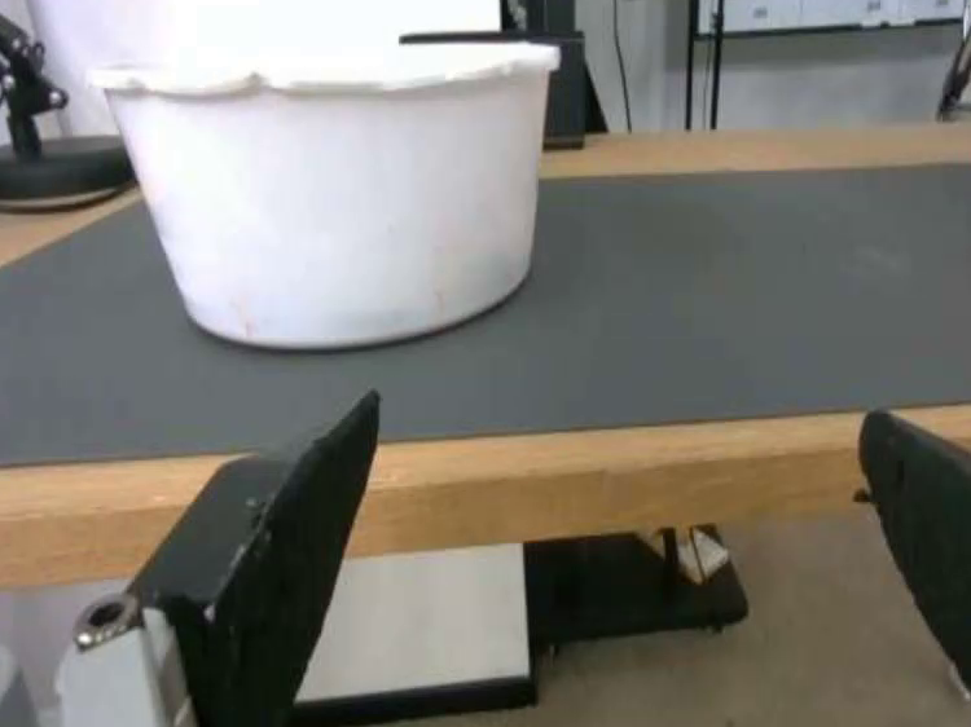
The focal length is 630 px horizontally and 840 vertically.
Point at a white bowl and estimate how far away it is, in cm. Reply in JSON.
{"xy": [338, 205], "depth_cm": 26.6}
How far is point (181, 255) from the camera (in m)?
0.290
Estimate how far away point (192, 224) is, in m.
0.276
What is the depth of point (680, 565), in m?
1.385
